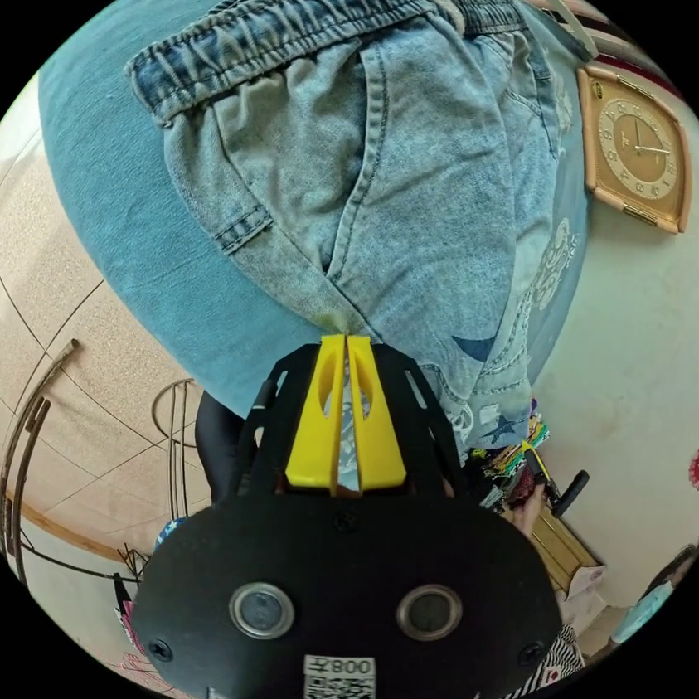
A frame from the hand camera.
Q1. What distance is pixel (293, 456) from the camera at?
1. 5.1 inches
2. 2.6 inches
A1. 2. 2.6 inches

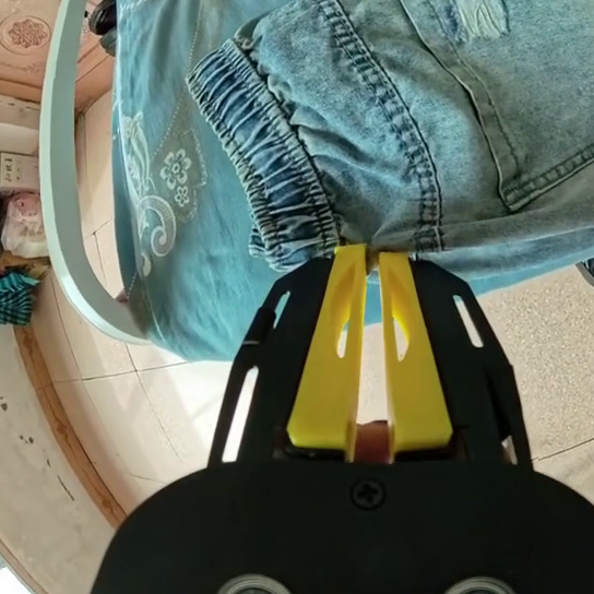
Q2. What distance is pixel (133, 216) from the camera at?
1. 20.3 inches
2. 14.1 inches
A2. 2. 14.1 inches

